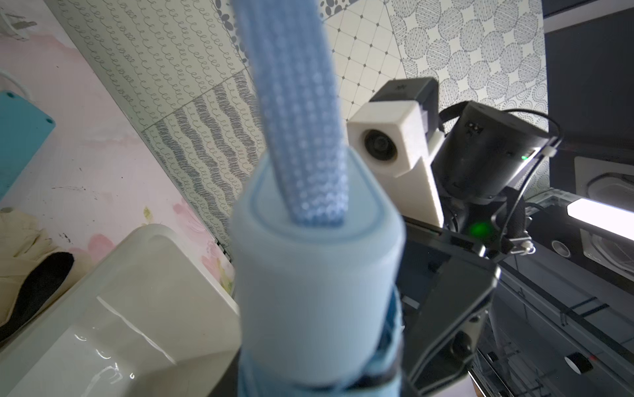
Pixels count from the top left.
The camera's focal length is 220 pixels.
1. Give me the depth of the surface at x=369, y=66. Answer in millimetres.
532 mm.
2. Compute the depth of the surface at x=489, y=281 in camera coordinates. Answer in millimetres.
106 mm.
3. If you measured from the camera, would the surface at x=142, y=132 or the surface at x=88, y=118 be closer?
The surface at x=88, y=118.
